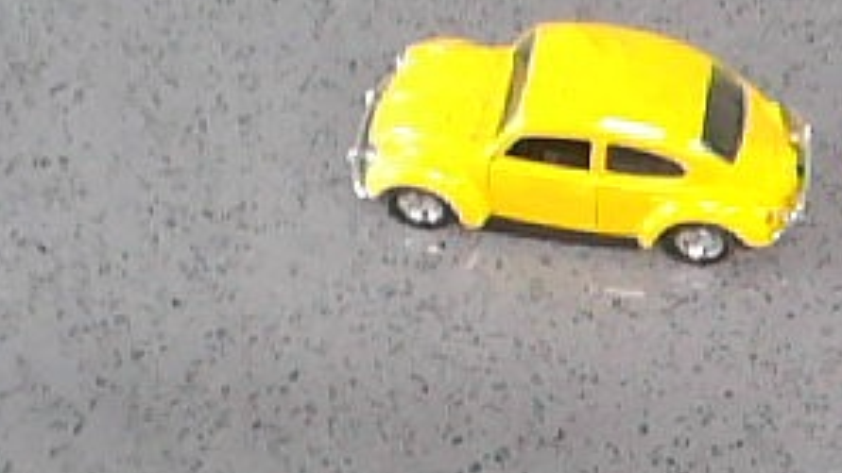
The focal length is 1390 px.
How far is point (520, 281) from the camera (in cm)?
34.4
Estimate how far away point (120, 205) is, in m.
0.353
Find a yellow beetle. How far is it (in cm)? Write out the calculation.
Location: (591, 128)
Edge pixels: (367, 107), (808, 163)
Apparent size = √((808 - 367)² + (163 - 107)²) = 445 px
True size ≈ 11.0 cm
Distance from the camera = focal length × true size / apparent size = 1390 × 11.0 / 445 = 34.4 cm
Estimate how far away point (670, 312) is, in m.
0.339
